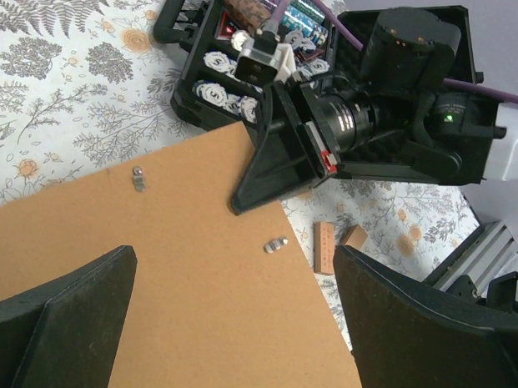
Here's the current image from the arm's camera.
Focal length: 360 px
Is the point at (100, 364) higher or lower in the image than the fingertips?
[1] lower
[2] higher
1
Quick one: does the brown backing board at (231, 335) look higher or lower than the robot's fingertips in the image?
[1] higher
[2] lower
2
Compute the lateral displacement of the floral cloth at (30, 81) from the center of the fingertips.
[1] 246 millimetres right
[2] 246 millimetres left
2
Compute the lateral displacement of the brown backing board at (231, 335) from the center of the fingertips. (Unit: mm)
6 millimetres left.
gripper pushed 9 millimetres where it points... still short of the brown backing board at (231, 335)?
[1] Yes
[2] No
1
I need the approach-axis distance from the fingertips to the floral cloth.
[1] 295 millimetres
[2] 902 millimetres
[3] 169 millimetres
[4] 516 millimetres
1
